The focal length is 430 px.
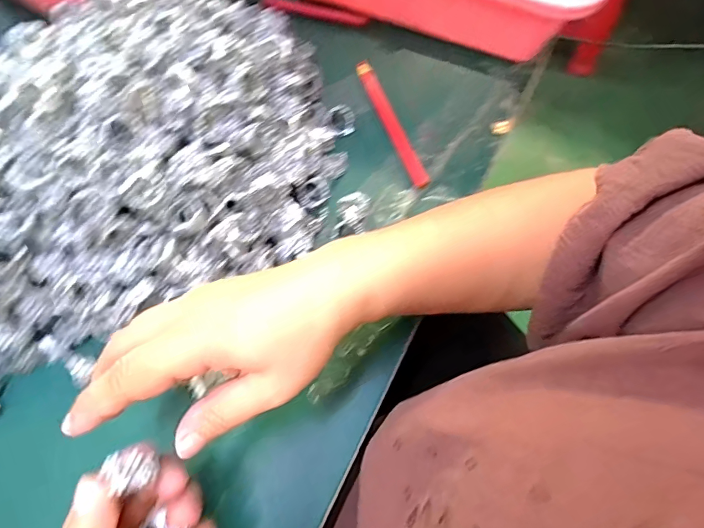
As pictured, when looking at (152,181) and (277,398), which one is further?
(152,181)

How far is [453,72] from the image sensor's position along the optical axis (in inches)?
16.03

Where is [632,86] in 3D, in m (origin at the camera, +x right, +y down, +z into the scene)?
(0.853, -0.540, 1.305)

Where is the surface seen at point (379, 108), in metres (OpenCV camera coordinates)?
(0.025, -0.138, 0.380)

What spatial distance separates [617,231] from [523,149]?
3.731ft

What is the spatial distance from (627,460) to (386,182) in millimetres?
257

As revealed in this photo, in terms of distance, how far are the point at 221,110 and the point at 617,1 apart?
4.399 ft

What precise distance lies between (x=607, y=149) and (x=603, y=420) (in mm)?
1460

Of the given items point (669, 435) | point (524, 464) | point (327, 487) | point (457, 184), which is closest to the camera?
point (669, 435)

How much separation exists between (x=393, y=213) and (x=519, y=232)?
0.11m

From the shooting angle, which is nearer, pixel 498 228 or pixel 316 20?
pixel 498 228

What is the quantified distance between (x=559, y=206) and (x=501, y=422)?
137 millimetres

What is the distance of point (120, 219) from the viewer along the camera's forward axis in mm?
282

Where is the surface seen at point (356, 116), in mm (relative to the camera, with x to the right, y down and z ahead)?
(4, -130, 380)

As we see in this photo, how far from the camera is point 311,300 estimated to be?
0.678 feet

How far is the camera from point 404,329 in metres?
0.31

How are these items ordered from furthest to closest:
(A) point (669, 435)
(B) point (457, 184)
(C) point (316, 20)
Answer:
(C) point (316, 20)
(B) point (457, 184)
(A) point (669, 435)

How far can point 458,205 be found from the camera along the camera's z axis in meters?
0.25

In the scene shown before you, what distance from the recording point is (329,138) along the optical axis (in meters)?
0.35

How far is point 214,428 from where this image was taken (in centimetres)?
20.2

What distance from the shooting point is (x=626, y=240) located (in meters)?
0.22

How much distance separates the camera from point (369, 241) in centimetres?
23.4

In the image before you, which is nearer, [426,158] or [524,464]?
[524,464]
